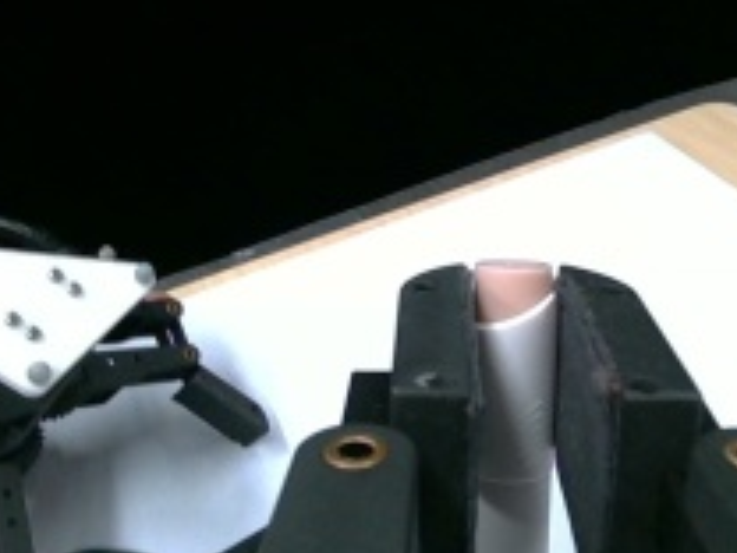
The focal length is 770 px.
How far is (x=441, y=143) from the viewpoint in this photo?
91.1 centimetres

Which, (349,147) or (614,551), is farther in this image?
(349,147)

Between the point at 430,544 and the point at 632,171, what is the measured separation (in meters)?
0.425

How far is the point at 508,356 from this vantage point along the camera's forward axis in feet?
0.327

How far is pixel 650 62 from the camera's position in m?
1.049

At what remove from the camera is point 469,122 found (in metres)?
0.918

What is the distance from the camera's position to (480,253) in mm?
421

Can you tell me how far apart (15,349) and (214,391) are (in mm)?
107

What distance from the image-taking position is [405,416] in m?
0.074

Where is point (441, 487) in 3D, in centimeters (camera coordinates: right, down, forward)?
(0.7, 2.0, 7.5)

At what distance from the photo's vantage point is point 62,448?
1.204 feet

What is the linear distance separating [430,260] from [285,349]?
9.4 centimetres

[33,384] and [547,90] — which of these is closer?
[33,384]

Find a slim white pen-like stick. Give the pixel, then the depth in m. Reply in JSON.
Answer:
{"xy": [512, 434], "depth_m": 0.101}

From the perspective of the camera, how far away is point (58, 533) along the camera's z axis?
33.1 cm

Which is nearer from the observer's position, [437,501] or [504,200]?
[437,501]

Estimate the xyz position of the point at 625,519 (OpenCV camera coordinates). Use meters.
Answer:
(0.026, 0.024, 0.074)

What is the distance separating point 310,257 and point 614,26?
70.9 cm
